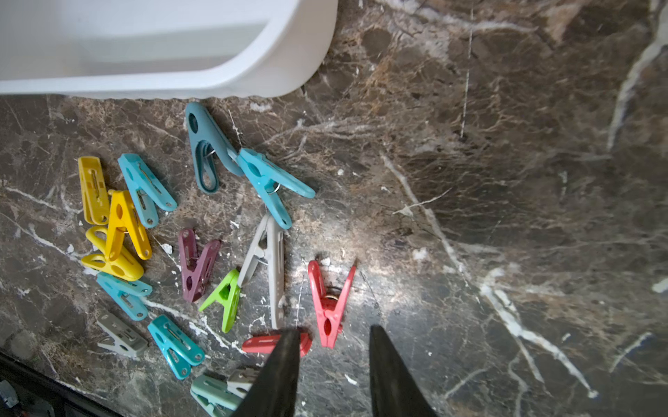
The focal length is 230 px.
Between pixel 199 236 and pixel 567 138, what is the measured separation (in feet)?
0.795

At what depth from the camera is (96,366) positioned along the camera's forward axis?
0.263m

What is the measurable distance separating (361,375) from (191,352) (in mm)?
149

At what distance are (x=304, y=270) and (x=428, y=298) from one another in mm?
84

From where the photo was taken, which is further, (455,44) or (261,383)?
(455,44)

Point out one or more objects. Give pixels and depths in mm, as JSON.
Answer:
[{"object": "red clothespin", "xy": [329, 300], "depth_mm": 161}]

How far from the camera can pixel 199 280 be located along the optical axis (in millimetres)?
184

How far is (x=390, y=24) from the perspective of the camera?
0.127 meters

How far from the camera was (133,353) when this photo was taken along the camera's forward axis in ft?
0.725

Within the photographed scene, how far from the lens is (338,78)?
14.0 cm

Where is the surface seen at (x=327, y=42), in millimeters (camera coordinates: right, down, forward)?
(-3, -81, 123)

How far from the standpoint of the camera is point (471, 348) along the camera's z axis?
5.68 inches

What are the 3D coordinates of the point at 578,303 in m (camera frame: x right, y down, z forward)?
(0.131, 0.048, 0.125)

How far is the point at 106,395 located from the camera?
267 millimetres

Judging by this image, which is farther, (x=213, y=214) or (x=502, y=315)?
(x=213, y=214)

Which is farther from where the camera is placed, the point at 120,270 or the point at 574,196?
the point at 120,270

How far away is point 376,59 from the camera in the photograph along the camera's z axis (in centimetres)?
13.2

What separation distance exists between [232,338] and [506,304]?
0.665ft
